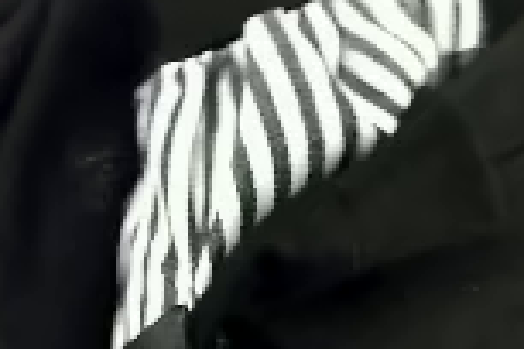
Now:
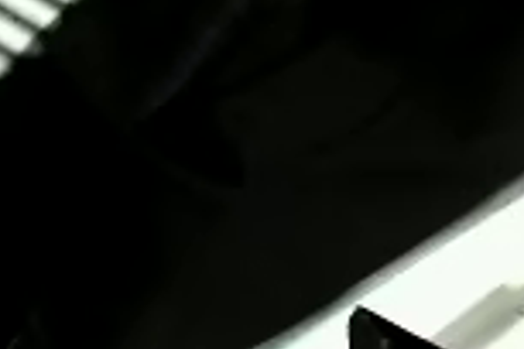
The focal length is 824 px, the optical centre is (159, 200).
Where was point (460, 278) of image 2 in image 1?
out of view
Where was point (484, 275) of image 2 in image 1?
out of view
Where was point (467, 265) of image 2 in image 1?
out of view
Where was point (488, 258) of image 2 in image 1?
out of view
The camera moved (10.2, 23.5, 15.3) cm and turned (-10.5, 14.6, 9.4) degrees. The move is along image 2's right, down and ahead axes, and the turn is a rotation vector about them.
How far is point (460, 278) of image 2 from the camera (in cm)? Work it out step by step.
In image 1: out of view, so can't triangulate
Depth by eye ≈ 35.0 cm
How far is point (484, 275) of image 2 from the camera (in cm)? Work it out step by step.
In image 1: out of view, so can't triangulate
Depth by eye ≈ 35.7 cm
